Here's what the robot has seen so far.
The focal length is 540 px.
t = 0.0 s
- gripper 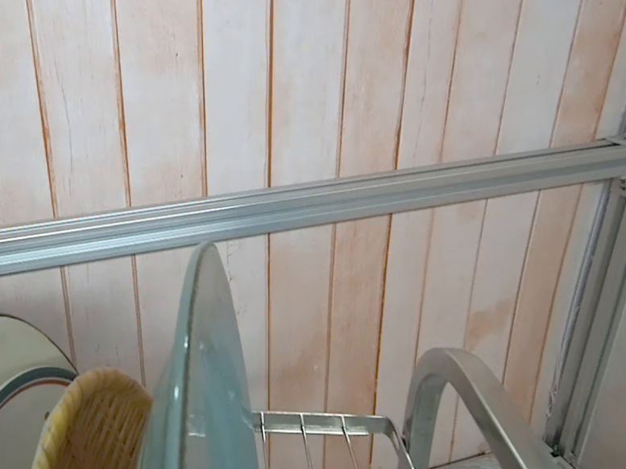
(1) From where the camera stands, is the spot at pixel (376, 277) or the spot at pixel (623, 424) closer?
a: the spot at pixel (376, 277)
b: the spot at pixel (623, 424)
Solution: a
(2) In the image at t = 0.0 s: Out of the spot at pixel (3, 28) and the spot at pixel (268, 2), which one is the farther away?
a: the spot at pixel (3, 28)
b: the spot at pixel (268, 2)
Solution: b
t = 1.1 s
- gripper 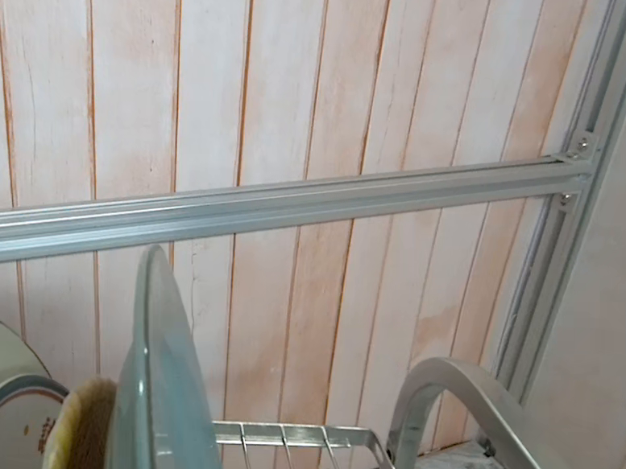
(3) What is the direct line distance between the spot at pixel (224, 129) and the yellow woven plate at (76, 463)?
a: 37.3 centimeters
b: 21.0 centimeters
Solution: a
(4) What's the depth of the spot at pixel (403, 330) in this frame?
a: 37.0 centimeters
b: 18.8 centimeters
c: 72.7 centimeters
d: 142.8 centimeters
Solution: c
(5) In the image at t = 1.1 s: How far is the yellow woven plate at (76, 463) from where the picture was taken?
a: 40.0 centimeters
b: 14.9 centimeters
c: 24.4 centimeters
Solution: b
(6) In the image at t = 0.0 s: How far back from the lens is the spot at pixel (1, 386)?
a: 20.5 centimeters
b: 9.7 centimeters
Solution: a
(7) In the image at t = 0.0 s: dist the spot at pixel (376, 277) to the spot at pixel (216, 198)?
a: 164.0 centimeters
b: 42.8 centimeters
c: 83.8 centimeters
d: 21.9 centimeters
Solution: d
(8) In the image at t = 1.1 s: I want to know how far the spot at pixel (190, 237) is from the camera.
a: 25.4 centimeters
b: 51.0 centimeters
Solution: b
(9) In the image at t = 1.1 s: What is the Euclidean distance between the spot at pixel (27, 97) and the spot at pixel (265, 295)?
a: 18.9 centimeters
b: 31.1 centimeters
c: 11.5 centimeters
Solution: b
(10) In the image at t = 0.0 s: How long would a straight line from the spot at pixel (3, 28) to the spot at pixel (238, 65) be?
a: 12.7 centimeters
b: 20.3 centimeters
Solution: b
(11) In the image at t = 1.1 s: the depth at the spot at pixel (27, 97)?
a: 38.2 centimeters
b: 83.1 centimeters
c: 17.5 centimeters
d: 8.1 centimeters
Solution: a
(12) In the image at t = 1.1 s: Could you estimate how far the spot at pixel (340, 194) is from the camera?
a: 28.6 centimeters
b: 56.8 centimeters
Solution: b
